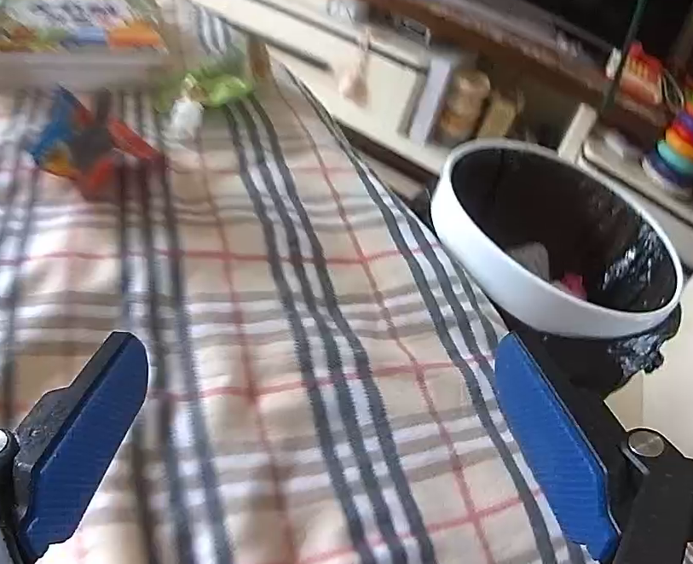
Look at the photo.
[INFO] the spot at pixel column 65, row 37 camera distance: 33.6 cm
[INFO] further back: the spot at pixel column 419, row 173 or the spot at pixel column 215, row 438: The spot at pixel column 419, row 173
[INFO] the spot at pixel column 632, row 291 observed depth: 38.7 cm
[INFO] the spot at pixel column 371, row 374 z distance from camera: 23.8 cm
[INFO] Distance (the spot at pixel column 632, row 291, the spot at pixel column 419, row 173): 96.2 cm
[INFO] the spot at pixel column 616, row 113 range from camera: 102.2 cm
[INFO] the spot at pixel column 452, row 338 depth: 27.1 cm
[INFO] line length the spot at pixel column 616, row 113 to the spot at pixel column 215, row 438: 113.5 cm
